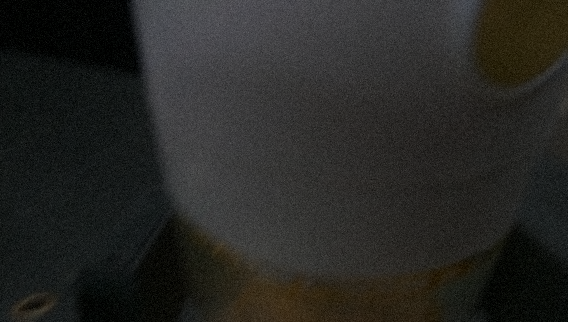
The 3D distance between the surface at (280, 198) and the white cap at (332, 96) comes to 1.6 cm.
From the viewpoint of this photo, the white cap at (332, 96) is 5.0 cm away.
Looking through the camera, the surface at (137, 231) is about 7.7 cm away.
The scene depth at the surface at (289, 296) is 6.5 cm.
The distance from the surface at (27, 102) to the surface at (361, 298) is 39.3 cm.
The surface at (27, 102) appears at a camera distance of 37.9 cm.
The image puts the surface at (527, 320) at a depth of 7.7 cm.
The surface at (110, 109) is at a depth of 36.9 cm.
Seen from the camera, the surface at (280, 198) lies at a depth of 5.8 cm.
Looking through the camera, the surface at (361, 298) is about 6.4 cm away.
